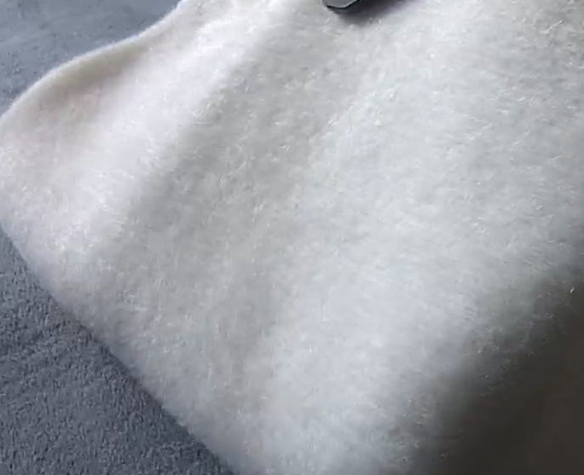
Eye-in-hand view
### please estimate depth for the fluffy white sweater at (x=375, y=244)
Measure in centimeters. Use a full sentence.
In this image, the depth of the fluffy white sweater at (x=375, y=244) is roughly 16 cm.

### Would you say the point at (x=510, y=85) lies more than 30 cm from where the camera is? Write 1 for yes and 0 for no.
0

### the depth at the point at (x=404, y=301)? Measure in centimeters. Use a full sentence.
Seen from the camera, the point at (x=404, y=301) lies at a depth of 15 cm.

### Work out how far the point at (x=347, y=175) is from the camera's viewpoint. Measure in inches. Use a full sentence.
The point at (x=347, y=175) lies at roughly 7 in from the camera.

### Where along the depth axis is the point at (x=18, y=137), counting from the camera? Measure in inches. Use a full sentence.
Looking through the camera, the point at (x=18, y=137) is about 10 in away.

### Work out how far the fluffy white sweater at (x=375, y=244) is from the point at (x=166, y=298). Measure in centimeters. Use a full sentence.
The distance separating the fluffy white sweater at (x=375, y=244) and the point at (x=166, y=298) is roughly 7 cm.

